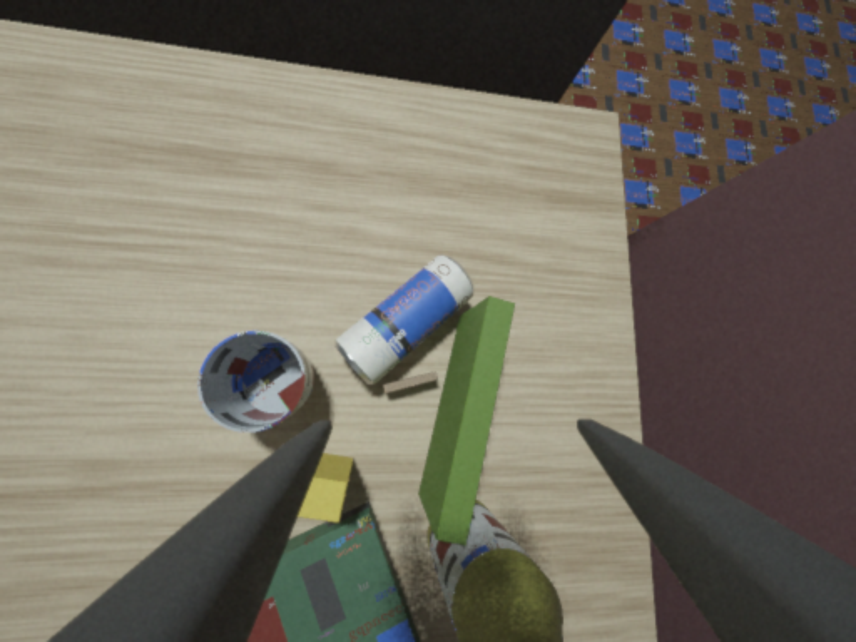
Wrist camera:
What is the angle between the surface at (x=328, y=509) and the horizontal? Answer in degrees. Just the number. 0
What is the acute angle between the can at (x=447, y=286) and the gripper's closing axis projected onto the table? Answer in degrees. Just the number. 42
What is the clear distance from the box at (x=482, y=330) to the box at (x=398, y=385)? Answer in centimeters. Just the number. 1.0
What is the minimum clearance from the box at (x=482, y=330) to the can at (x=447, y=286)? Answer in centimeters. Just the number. 0.6
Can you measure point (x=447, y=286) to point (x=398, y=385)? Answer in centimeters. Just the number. 10.1
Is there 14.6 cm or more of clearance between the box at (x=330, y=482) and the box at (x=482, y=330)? Nope
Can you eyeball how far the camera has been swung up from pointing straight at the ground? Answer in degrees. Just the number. 13
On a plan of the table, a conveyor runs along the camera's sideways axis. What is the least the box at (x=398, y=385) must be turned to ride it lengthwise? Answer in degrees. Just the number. 14
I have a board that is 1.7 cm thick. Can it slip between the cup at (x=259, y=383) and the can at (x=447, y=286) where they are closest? Yep
